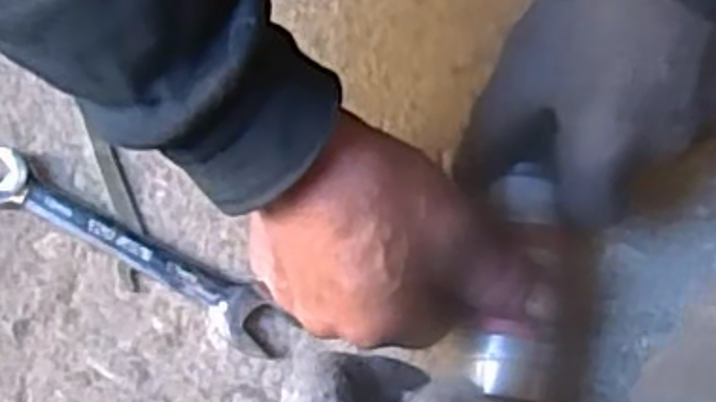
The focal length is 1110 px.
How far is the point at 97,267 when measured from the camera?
1.676 feet

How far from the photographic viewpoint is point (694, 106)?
0.457 metres

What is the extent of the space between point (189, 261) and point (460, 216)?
0.462 ft

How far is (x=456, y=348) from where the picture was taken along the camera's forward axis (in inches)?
19.63

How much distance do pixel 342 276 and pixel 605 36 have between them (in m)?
0.137

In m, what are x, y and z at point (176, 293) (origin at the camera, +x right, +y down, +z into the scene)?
(-0.084, 0.043, 0.510)

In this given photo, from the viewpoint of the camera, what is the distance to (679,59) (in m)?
0.449

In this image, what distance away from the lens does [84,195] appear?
1.699 feet

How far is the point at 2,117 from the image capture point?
527 millimetres

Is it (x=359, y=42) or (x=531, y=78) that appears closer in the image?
(x=531, y=78)

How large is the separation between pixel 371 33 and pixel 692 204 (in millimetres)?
174

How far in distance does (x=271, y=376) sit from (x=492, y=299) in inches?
4.28

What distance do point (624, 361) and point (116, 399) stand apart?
23.4 cm

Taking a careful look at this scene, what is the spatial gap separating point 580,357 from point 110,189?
233 millimetres

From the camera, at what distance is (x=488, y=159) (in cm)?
49.8

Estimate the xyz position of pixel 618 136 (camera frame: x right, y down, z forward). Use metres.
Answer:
(0.100, -0.024, 0.446)

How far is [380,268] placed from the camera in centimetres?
42.6

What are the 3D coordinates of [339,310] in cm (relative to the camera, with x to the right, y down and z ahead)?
(-0.8, 4.3, 43.9)

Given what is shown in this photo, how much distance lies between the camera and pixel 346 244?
0.424 m
